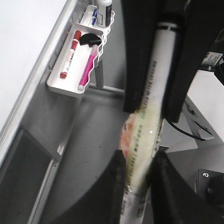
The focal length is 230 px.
Input: Which way should you move, and how far in each direction, so you point directly at the white marker at [159, 70]?
Output: Right by 0.4in, up by 1.9in
Input: Tell the distance of the fingers tips to the white tray at [61, 89].
Output: Around 17.1in
